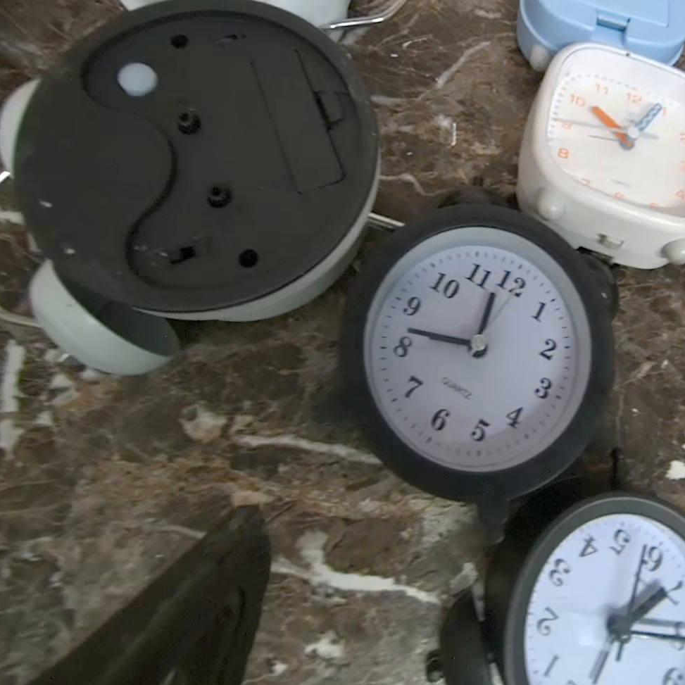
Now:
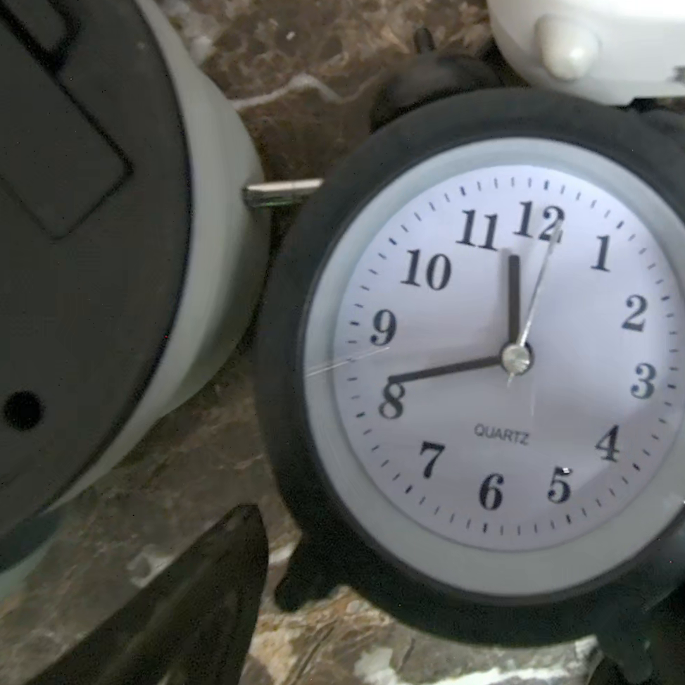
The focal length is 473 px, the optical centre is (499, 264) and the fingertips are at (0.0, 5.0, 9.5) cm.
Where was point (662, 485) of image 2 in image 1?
[536, 448]
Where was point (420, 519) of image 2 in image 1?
[394, 420]
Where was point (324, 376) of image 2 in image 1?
[377, 316]
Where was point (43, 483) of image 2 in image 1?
[243, 295]
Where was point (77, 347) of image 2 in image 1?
[286, 241]
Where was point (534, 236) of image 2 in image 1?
[506, 289]
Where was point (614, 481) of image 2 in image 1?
[511, 441]
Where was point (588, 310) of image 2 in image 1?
[523, 337]
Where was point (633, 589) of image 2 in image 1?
[500, 489]
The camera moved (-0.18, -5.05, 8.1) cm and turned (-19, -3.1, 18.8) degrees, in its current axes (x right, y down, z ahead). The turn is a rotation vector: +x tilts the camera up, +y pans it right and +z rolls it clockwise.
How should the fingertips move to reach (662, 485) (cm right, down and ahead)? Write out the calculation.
Same point in image 1: (536, 448)
Lens distortion: small
Without the rotation = (536, 448) rotated by (19, 3.1, -18.8) degrees = (588, 262)
Parallax in y = 262 − 485 = -223 px
Pixels from centre = 262 − 264 = -2 px
Depth = (focal length × move down − pixels from centre × move ahead) / parallax = (473 × (-5.05) − (-2) × 8.1) / (-223) = (-2388.65 − (-16.2)) / (-223) = -2372.45 / (-223) = 10.6 cm
Right of the camera ≈ 3.6 cm
Down from the camera ≈ 4.6 cm
From the fingertips = (right, down, depth) − fingertips = (3.6, 4.6, 10.6) − (0.0, 5.0, 9.5) = (3.6, -0.4, 1.1) cm
Would closing now pinch that exact spot? maybe
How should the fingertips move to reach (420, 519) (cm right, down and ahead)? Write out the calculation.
Same point in image 1: (394, 420)
Lens distortion: small
Without the rotation = (394, 420) rotated by (19, 3.1, -18.8) degrees = (453, 279)
Parallax in y = 279 − 519 = -240 px
Pixels from centre = 279 − 264 = 15 px
Depth = (focal length × move down − pixels from centre × move ahead) / parallax = (473 × (-5.05) − 15 × 8.1) / (-240) = (-2388.65 − 121.5) / (-240) = -2510.15 / (-240) = 10.5 cm
Right of the camera ≈ -1.8 cm
Down from the camera ≈ 5.3 cm
From the fingertips = (right, down, depth) − fingertips = (-1.8, 5.3, 10.5) − (0.0, 5.0, 9.5) = (-1.8, 0.3, 1.0) cm
Would closing now pinch that exact spot? maybe
